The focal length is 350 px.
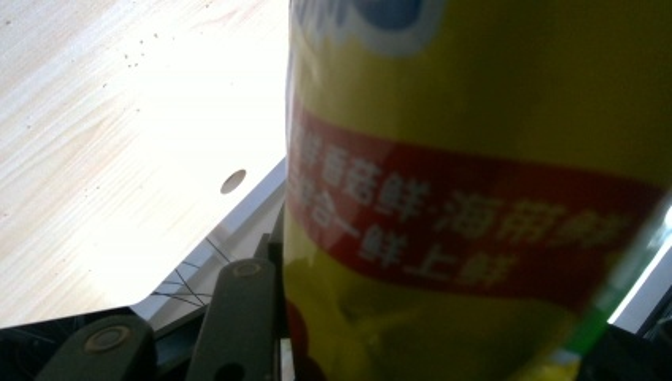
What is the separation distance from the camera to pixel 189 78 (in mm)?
305

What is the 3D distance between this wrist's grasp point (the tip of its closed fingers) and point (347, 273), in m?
0.054

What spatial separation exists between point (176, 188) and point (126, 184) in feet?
0.241

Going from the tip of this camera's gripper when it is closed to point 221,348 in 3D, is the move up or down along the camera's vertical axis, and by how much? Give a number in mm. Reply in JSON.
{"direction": "down", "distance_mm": 20}

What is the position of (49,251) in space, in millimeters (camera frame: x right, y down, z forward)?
(-246, 53, 295)

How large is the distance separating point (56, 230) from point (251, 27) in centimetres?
24.7

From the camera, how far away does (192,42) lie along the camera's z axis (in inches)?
11.18

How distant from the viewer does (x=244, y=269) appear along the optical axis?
0.258ft

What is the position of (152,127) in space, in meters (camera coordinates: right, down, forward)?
(-0.163, -0.056, 0.307)

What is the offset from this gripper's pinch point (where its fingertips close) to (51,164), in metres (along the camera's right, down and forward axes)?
(-0.214, -0.025, 0.135)

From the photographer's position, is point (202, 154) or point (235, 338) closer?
point (235, 338)

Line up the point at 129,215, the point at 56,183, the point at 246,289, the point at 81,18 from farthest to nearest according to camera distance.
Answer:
the point at 129,215 → the point at 56,183 → the point at 81,18 → the point at 246,289

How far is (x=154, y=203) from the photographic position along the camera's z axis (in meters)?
0.380

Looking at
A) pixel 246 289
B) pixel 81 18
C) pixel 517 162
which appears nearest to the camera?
pixel 517 162

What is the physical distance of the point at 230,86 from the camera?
0.357 m

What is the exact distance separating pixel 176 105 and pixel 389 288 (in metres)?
0.312

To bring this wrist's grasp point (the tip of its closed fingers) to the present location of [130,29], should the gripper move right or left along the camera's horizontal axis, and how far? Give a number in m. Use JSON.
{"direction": "left", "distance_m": 0.150}

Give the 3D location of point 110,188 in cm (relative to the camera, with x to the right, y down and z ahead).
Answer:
(-20.4, -0.2, 31.0)

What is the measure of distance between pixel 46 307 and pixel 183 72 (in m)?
0.266

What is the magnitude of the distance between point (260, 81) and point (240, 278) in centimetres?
35.7

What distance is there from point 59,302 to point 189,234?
0.171 meters

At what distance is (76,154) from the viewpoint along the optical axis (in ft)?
0.851

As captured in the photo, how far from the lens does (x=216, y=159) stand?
1.392 feet

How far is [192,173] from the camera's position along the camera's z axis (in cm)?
40.3

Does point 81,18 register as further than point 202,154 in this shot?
No

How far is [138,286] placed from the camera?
46.7cm

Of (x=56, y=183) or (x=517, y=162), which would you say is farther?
(x=56, y=183)
